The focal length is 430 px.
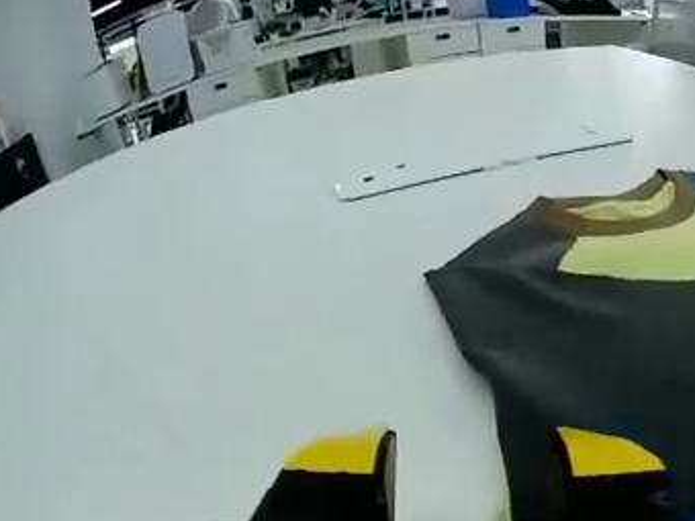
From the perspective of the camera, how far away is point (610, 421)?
0.429 ft

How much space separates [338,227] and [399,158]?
12.8 centimetres

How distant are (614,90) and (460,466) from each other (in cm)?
58.1

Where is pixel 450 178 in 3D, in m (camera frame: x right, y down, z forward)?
(0.085, -0.069, 0.350)

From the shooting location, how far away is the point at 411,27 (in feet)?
6.965

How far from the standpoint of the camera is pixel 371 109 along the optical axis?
0.604 metres

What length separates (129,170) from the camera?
2.268 feet

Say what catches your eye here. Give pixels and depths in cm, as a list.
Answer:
- round white worktop (160, 323): 27.6 cm
- thin white strip (479, 164): 35.7 cm
- brown collar (626, 221): 23.0 cm

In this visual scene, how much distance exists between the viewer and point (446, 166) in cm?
36.8

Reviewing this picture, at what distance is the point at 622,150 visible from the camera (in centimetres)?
33.0

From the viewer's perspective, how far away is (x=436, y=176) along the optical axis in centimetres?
35.3

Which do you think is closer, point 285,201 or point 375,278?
point 375,278

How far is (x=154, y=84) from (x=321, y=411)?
229.2 centimetres

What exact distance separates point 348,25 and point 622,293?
5237mm

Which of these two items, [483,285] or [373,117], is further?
[373,117]

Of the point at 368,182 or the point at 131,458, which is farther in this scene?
the point at 368,182

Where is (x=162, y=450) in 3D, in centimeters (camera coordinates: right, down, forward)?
(-9.8, 9.1, 18.6)

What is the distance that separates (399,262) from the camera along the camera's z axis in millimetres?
265
